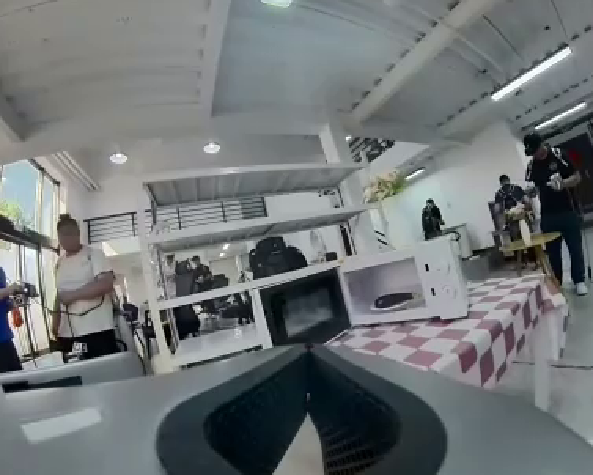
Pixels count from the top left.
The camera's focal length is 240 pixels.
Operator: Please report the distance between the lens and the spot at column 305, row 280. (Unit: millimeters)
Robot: roughly 781mm
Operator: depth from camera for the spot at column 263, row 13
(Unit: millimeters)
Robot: roughly 1411mm
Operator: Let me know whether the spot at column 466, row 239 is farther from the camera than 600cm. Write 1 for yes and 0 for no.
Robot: 0
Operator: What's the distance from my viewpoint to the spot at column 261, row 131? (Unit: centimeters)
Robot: roughly 261.6cm
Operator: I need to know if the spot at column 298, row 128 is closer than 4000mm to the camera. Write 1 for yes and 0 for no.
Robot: 1
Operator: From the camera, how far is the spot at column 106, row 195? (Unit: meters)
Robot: roughly 6.039m
